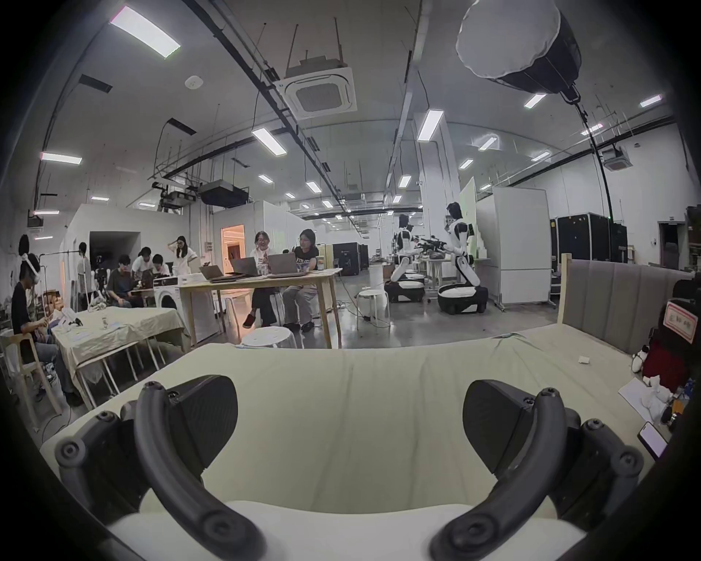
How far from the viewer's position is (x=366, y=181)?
860.7 cm

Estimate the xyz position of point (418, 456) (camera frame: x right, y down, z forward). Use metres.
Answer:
(0.137, 0.357, 0.311)

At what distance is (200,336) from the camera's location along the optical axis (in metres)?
2.036

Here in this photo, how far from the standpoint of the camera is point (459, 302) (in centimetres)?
250.0

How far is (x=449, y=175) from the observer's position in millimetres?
4931

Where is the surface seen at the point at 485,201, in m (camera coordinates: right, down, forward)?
(2.142, -1.275, 2.719)

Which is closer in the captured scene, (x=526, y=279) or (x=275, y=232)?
(x=526, y=279)

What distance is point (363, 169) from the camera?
8053 millimetres

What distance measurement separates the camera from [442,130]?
470.2 cm

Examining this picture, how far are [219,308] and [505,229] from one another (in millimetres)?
4034

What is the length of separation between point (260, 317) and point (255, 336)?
4.758 feet

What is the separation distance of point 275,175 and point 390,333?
27.436 ft

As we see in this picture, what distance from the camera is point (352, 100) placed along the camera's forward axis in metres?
2.342

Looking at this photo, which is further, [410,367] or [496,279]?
[496,279]

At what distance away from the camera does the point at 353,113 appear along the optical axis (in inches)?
181.43

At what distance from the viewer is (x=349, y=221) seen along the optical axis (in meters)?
8.473

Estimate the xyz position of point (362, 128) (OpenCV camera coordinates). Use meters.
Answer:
(0.338, -4.801, 5.373)

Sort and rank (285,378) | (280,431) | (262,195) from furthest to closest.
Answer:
(262,195), (285,378), (280,431)

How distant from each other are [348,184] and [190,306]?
8458 mm

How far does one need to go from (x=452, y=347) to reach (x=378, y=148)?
25.412ft

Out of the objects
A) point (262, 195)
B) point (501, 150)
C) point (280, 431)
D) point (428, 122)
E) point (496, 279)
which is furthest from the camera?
point (262, 195)

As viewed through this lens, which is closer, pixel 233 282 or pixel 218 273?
pixel 233 282

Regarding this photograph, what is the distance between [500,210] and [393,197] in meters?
6.407
